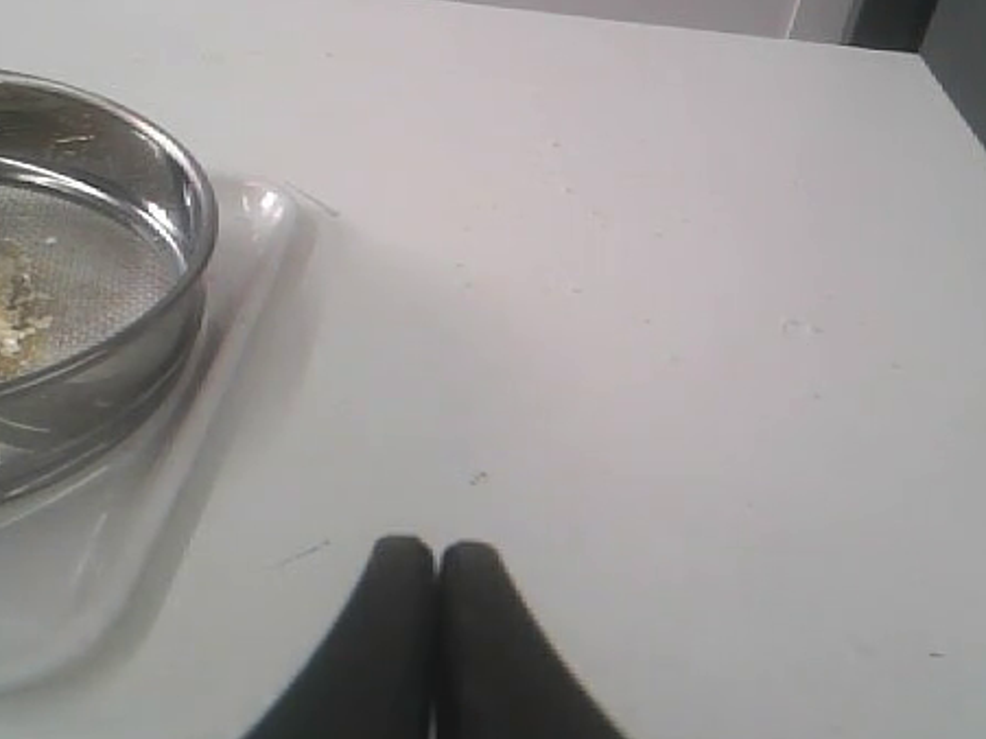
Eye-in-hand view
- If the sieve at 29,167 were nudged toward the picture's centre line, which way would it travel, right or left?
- Right
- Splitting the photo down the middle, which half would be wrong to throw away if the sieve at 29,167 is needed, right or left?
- Left
